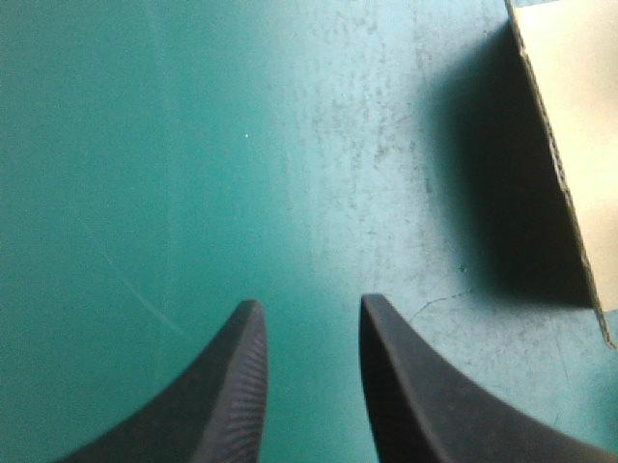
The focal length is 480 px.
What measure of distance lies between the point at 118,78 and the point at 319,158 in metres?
0.13

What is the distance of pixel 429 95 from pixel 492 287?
11.7 cm

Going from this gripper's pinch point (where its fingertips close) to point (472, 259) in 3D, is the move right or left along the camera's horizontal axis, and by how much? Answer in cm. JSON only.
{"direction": "right", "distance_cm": 9.2}

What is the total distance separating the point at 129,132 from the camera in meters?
0.29

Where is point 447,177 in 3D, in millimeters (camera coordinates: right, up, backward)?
(82, 18, -276)

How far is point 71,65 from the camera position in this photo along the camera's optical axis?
298 mm

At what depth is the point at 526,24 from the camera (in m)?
0.29

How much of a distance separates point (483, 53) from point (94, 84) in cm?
23.7

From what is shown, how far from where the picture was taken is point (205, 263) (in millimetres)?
274

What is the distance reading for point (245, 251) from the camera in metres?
0.27

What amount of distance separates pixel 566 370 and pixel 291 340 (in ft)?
0.48

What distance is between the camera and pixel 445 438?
0.06 meters

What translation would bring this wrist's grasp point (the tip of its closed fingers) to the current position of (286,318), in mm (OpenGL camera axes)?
(-12, -31, -147)

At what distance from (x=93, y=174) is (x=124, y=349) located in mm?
104

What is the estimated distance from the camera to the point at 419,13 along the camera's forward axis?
11.63 inches

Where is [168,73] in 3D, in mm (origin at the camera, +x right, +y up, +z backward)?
(-84, 83, -295)

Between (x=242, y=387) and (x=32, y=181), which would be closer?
(x=242, y=387)

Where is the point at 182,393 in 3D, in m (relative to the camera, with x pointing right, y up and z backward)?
(-0.020, -0.030, -0.078)

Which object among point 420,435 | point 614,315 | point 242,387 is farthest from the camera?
point 614,315

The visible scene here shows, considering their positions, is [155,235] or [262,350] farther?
[155,235]

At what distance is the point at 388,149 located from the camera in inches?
11.05

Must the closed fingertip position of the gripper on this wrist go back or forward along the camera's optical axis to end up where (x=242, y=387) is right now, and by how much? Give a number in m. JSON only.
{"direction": "back", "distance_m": 0.031}

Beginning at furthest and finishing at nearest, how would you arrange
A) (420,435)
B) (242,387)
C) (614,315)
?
(614,315) > (242,387) > (420,435)

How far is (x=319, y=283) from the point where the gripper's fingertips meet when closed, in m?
0.15

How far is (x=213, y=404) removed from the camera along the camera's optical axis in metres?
0.07

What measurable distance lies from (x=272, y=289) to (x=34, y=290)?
136mm
